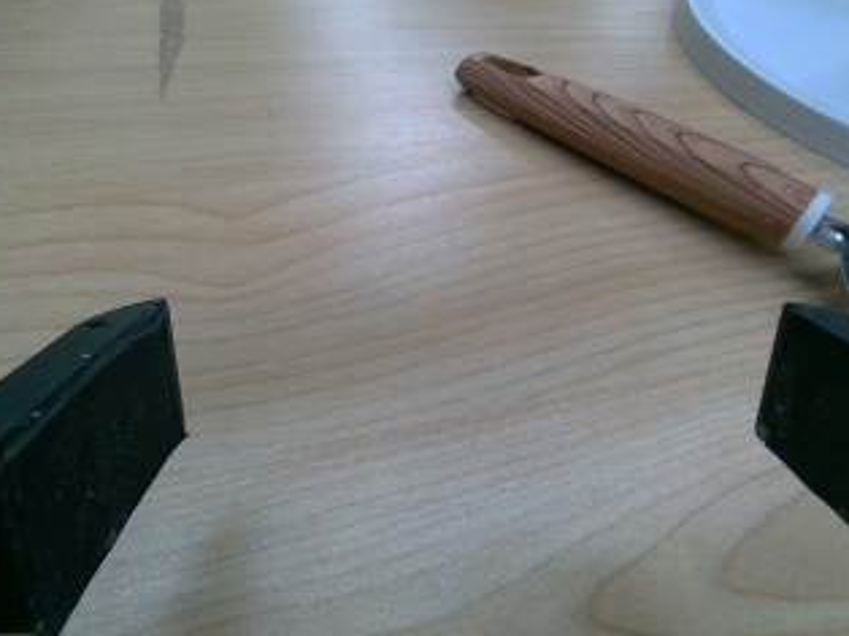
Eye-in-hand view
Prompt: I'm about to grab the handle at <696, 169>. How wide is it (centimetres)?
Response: Looks like 1.9cm.

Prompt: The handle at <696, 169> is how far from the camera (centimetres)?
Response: Looks like 16.4cm.

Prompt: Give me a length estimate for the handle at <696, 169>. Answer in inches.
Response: Approximately 4.7in.

